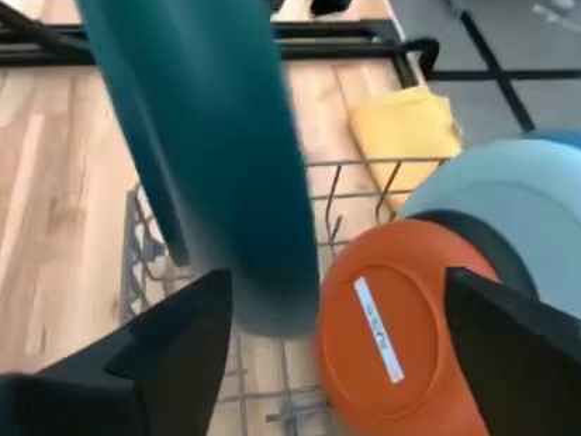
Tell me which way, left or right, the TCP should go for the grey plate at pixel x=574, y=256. The grey plate at pixel x=574, y=256? right.
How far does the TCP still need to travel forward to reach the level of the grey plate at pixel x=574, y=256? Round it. Close to 7 inches.
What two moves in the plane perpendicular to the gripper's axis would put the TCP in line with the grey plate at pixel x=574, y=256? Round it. Move the gripper 7 inches to the right and 3 inches down.
